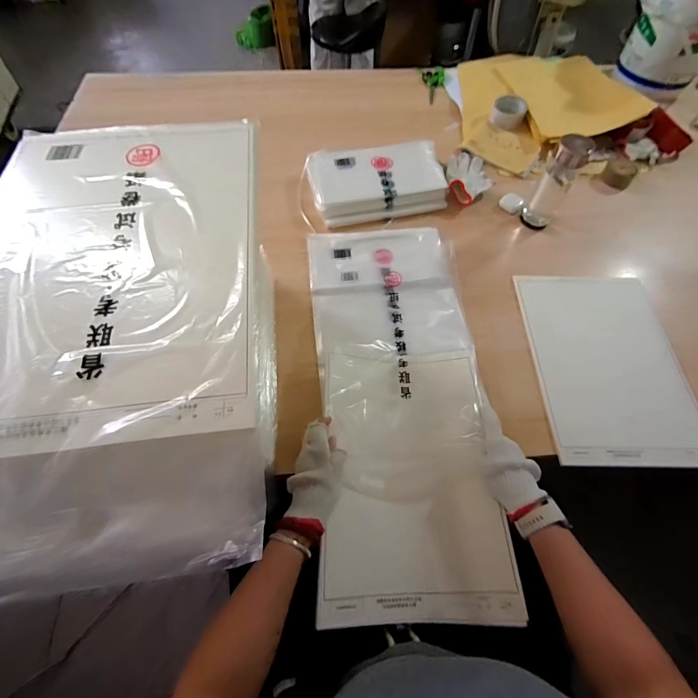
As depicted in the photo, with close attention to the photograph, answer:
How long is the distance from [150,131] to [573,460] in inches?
29.30

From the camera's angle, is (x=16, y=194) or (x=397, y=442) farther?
(x=397, y=442)

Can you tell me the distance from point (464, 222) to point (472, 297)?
0.19 metres

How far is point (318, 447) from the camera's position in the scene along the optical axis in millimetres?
492

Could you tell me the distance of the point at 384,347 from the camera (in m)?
0.64

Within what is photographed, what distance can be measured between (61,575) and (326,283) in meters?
0.58

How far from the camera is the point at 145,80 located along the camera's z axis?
3.565 feet

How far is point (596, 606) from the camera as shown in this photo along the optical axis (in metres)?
0.39

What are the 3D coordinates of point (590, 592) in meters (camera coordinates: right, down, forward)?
(0.262, 0.264, 0.398)

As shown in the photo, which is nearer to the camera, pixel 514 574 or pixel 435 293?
pixel 514 574

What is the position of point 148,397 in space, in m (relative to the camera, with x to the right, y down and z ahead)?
(-0.152, 0.037, 0.281)

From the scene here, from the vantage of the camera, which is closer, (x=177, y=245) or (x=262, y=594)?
(x=177, y=245)

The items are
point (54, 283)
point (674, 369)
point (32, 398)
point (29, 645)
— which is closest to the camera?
point (32, 398)

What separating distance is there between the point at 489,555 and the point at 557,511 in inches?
4.11

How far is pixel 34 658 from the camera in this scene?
1090 millimetres

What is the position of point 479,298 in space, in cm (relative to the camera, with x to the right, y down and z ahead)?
(26.8, -10.3, 73.3)

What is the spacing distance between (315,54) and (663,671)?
2538 mm

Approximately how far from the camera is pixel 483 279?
2.434ft

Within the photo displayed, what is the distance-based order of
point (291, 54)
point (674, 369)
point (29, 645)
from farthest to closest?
point (291, 54), point (29, 645), point (674, 369)

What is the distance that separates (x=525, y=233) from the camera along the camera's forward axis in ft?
2.64

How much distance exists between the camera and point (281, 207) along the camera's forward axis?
2.676 ft

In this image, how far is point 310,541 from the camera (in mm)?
446

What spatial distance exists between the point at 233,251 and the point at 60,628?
56.37 inches
